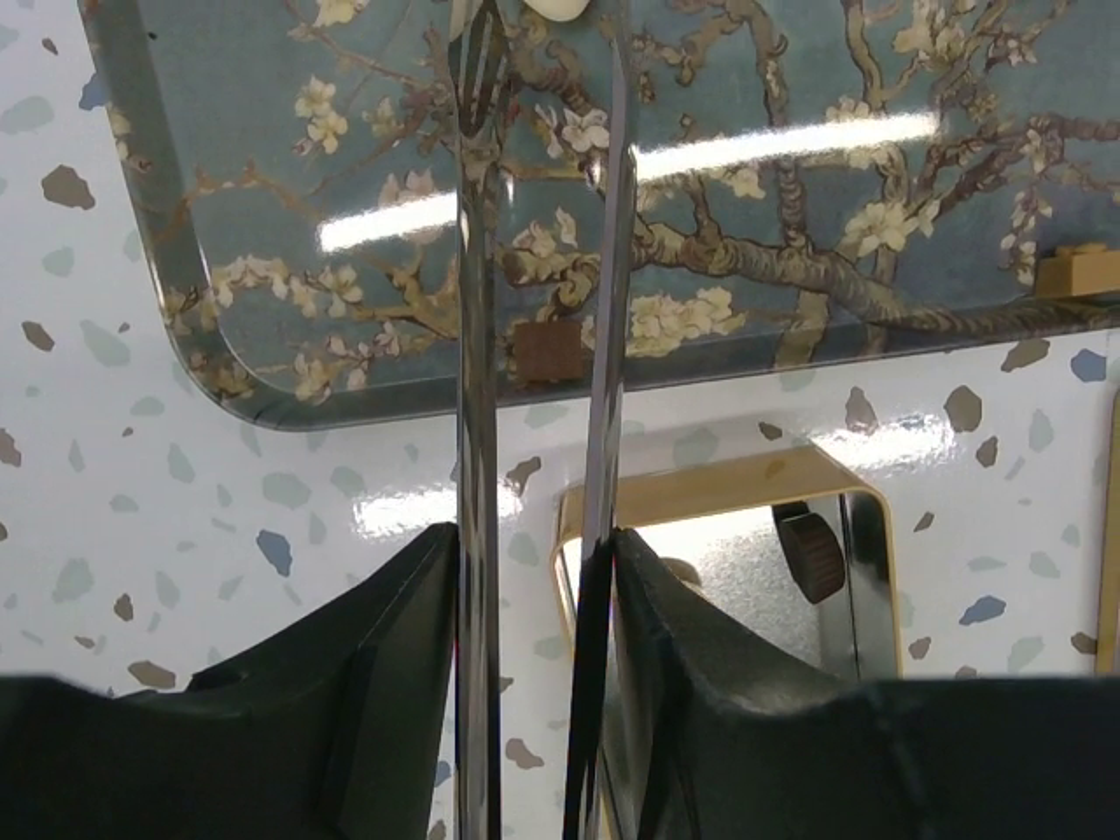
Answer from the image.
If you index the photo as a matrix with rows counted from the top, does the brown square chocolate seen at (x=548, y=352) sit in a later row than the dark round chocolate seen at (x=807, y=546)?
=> no
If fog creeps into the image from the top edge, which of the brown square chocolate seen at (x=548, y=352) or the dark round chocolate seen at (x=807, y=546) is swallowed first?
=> the brown square chocolate
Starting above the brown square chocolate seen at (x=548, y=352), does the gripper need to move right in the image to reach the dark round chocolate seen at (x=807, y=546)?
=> yes
